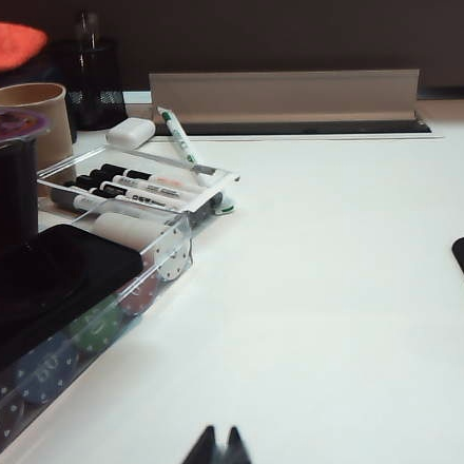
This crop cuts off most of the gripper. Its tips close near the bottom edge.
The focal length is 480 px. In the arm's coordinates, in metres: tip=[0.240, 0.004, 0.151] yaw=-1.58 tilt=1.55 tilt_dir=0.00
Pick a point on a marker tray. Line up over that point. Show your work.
Marker tray: pixel (136, 190)
Going straight down, the gripper lands: below the image
Error right in the image ≈ -0.115 m
Error up in the image ≈ 0.334 m
Image right, in the arm's axes = (cos(yaw), sin(yaw)) = (cos(-1.58), sin(-1.58)) = (-0.009, -1.000)
Image up, in the arm's axes = (-sin(yaw), cos(yaw)) = (1.000, -0.009)
Move = error right × image right + error up × image up = -0.115 × (-0.009, -1.000) + 0.334 × (1.000, -0.009) = (0.335, 0.112) m
New position = tip + move = (0.240, 0.004) + (0.335, 0.112) = (0.575, 0.116) m
Length of the move = √(0.335² + 0.112²) = 0.353 m
Lined up to begin with (within 0.02 m)? 0.353 ≥ 0.02, so no
